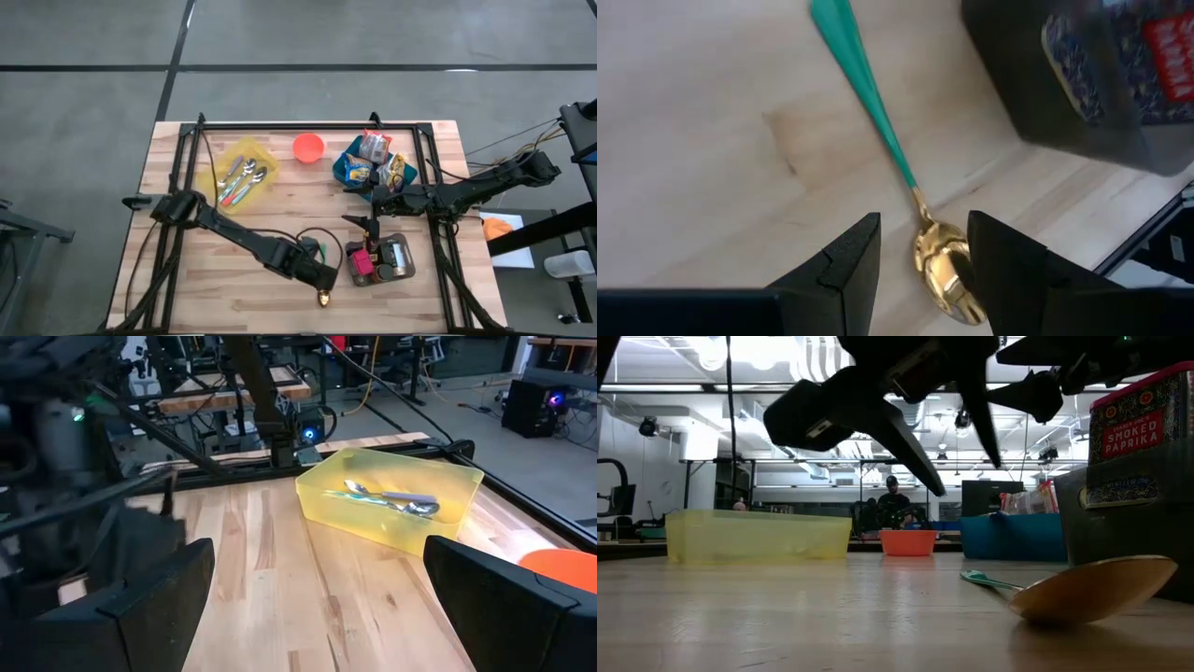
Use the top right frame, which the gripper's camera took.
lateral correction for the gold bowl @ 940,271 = Right.
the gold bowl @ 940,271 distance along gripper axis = 5.3 centimetres.
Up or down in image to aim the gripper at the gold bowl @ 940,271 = Down.
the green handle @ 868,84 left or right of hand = Left.
